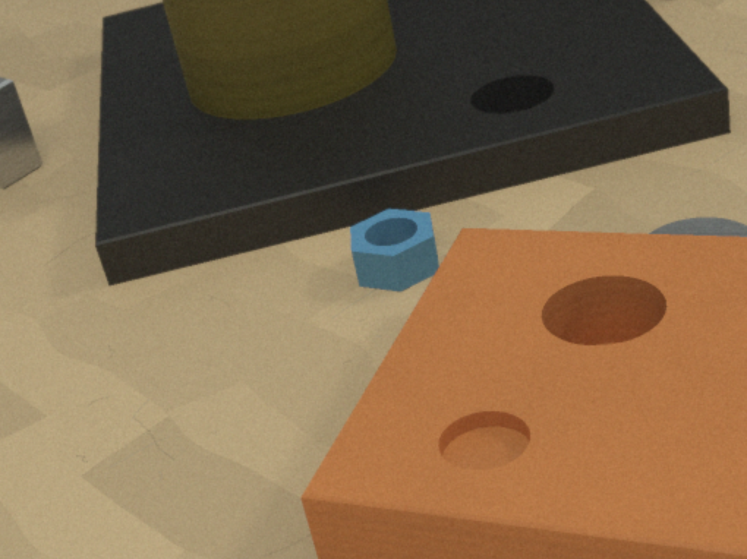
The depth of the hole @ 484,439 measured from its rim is 0.003 meters.
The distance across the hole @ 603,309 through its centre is 0.020 meters.
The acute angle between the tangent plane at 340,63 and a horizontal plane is 90°.
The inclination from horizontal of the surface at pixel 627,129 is 90°.
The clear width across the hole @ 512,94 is 0.018 meters.
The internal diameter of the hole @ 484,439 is 0.013 meters.
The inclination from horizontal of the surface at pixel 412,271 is 90°.
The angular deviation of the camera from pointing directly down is 59°.
